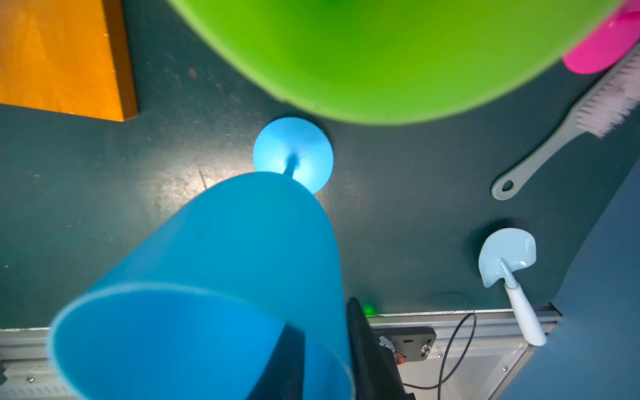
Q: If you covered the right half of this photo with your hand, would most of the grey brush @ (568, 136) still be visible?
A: no
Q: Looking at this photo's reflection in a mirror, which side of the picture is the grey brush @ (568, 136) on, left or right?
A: left
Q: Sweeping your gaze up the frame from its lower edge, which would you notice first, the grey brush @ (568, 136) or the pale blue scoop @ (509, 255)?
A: the pale blue scoop
